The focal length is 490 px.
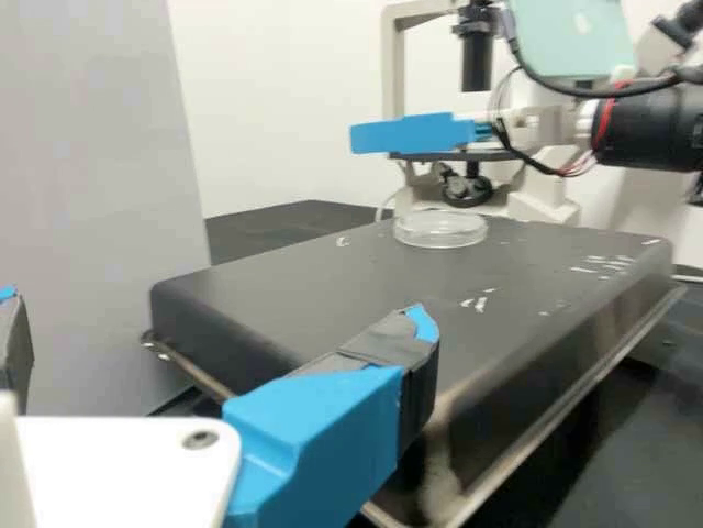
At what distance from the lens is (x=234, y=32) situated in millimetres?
1119

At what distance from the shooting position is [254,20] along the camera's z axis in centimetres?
112.5

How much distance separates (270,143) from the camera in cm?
122.4

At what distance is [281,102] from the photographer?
1.200 m

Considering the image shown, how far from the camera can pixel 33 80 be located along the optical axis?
1.004 ft

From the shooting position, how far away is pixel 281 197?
128.2cm

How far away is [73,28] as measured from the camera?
0.318 meters

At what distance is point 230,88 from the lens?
114.7 centimetres

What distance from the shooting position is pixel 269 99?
3.900 feet
